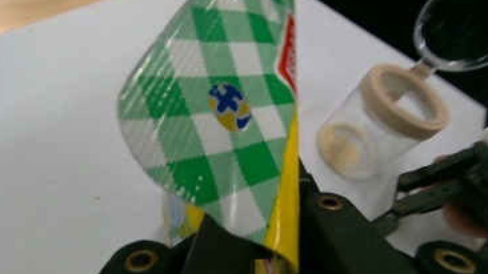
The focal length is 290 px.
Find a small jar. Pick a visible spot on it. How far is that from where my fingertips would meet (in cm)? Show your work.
Where the fingertips would meet: pixel (259, 158), depth ≈ 11.2 cm
Small jar: pixel (391, 115), depth ≈ 23.9 cm
Ahead = object depth - fingertip depth = 23.9 - 11.2 = 12.7 cm
Right of the fingertips ≈ 12.1 cm
Down from the fingertips ≈ -3.4 cm
Distance = sqrt(ahead^2 + right^2 + down^2) = sqrt(12.7^2 + 12.1^2 + (-3.4)^2) = 17.9 cm
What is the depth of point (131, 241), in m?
0.21
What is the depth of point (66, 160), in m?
0.23
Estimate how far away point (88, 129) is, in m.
0.25
